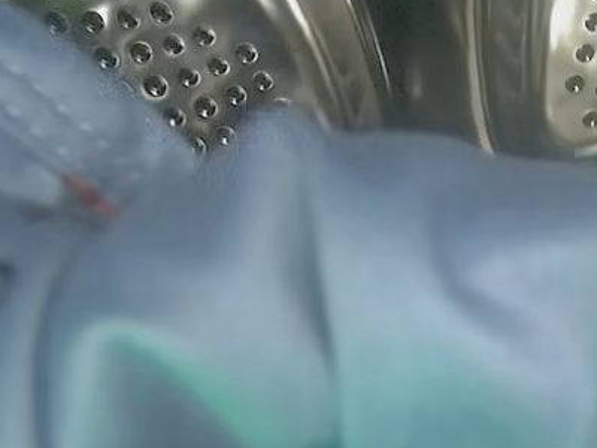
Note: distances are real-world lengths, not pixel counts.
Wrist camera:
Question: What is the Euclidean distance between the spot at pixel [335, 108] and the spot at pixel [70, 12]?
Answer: 11.6 cm

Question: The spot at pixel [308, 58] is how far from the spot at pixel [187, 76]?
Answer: 5.7 cm

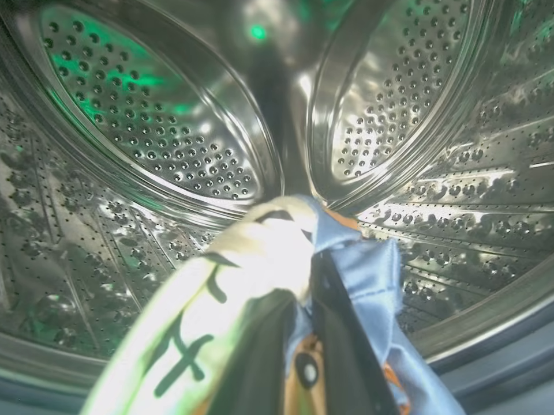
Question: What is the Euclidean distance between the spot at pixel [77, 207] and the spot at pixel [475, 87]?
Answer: 46.5 cm

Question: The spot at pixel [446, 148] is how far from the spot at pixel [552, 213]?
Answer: 15.7 cm

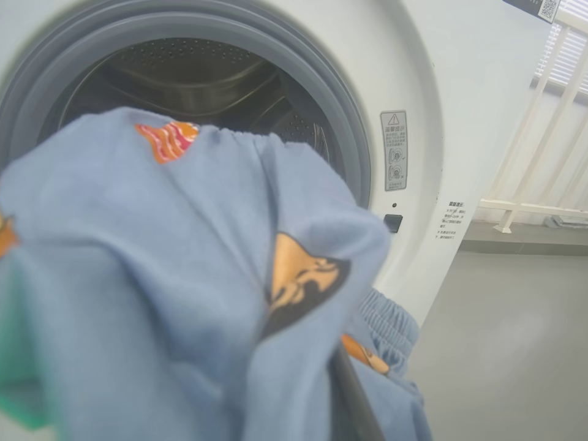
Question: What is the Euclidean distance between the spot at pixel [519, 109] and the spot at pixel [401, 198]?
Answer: 14.3 cm

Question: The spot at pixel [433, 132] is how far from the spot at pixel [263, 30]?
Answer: 18.3 cm

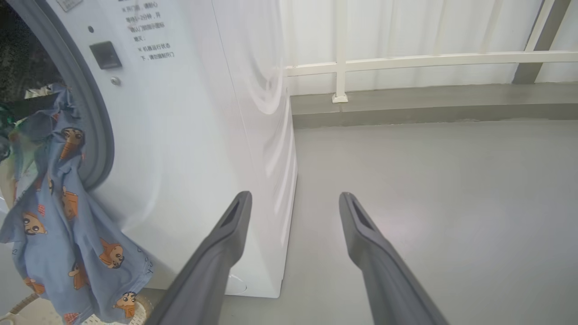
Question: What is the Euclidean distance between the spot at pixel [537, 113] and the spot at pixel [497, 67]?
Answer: 29.2 cm

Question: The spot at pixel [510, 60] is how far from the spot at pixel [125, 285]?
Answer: 150.0 cm

